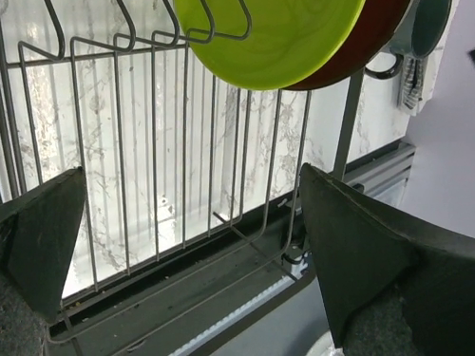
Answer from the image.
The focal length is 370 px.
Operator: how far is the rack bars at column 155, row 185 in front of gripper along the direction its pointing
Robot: 3.7 inches
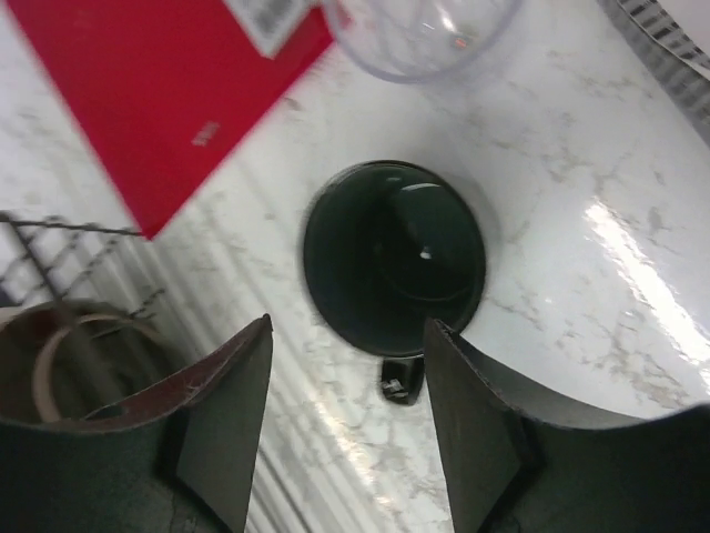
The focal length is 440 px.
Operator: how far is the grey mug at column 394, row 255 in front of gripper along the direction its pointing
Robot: 4.2 inches
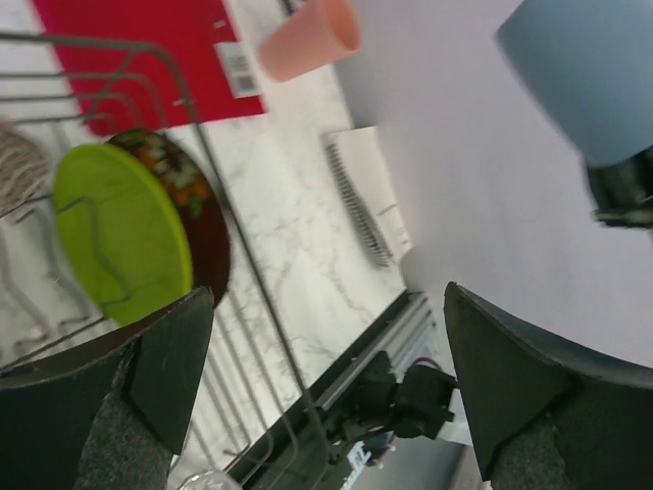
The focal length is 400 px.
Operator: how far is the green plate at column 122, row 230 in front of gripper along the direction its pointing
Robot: 4.4 inches
